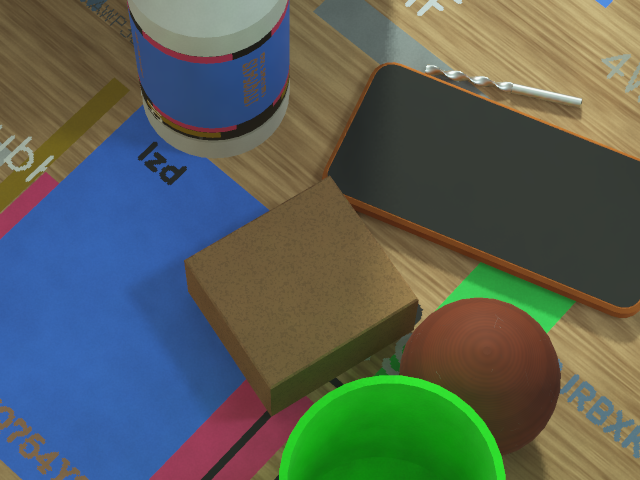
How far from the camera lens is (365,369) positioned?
0.766m

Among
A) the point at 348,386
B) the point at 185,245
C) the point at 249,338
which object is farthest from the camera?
the point at 185,245

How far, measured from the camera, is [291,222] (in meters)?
0.753

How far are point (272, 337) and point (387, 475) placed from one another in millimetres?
71

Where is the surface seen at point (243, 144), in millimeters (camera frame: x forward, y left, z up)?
(796, 32, 40)

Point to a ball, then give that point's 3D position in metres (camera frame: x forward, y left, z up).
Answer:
[489, 365], at (0.702, -0.063, -0.046)

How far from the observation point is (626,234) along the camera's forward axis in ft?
2.566

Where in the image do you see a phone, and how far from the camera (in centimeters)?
(494, 186), 79.0 centimeters

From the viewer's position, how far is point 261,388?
743 millimetres

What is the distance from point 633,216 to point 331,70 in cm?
14.4

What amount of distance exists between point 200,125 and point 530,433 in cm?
18.4

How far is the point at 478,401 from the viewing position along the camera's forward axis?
0.702 m

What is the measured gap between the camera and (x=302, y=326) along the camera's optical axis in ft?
2.413

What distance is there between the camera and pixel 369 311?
0.738 metres

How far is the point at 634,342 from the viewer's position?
772mm

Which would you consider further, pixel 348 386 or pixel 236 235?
pixel 236 235

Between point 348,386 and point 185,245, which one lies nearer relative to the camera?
point 348,386

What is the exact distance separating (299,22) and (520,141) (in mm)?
112

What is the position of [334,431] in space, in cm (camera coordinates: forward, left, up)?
(69.9, -0.5, -7.0)
